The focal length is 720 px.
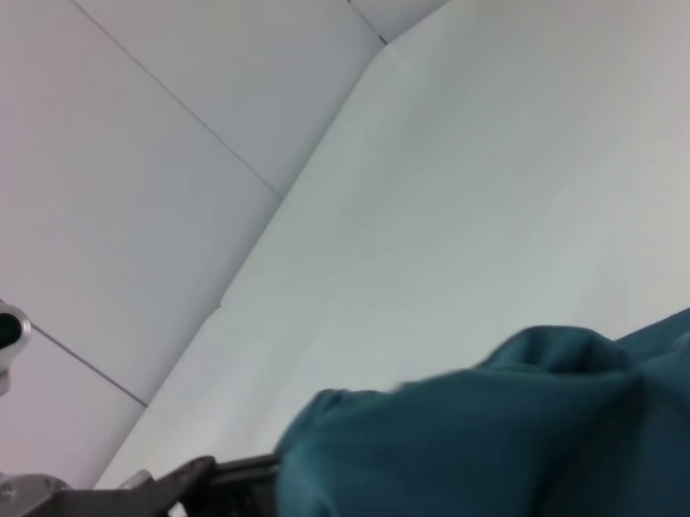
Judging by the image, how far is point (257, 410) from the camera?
0.681 meters

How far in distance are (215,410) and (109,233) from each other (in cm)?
32.6

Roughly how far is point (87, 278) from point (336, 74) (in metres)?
0.576

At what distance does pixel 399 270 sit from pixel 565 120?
0.191 metres

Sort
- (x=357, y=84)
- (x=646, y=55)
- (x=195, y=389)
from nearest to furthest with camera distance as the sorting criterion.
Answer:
(x=646, y=55) < (x=195, y=389) < (x=357, y=84)

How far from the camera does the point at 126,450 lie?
875mm

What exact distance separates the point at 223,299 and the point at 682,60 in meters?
0.654

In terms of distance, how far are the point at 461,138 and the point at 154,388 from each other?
0.511 m

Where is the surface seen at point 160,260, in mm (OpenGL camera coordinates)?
(-251, -3, -992)

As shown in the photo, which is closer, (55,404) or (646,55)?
(646,55)

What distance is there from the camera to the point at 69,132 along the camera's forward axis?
3.119ft

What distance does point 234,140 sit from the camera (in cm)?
110.6

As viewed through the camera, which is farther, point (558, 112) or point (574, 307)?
point (558, 112)

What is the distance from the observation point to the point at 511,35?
2.813 feet

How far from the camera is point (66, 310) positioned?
2.964 ft

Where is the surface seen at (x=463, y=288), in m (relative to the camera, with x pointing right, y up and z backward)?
(0.091, -0.023, -0.553)

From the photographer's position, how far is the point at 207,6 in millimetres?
1122

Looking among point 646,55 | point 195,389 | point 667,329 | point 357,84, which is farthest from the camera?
point 357,84

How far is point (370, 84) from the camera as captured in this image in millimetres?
1217

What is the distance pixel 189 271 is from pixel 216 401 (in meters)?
0.291

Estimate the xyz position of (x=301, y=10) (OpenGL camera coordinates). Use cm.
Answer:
(-7.3, 42.0, -123.9)

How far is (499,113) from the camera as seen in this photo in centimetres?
73.1
